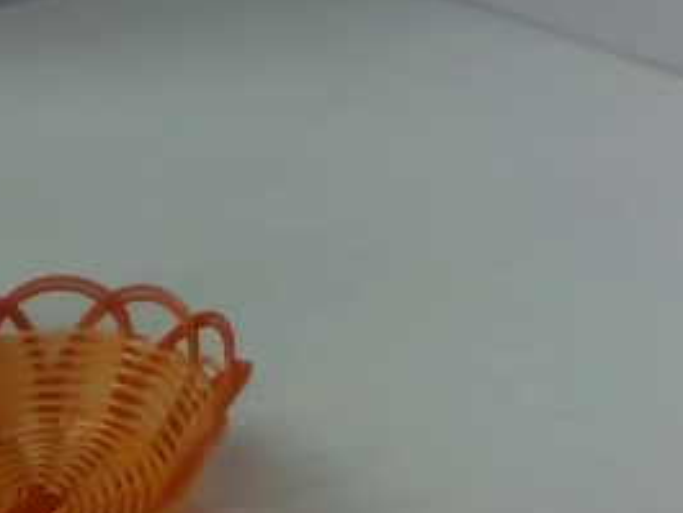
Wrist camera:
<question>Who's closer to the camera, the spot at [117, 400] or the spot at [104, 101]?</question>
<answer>spot at [117, 400]</answer>
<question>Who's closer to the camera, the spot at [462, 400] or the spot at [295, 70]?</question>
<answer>spot at [462, 400]</answer>
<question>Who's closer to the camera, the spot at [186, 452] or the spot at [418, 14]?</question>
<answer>spot at [186, 452]</answer>
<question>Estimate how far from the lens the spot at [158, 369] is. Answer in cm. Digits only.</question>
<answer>40.9</answer>
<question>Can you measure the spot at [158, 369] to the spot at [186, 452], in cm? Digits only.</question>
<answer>4.7</answer>
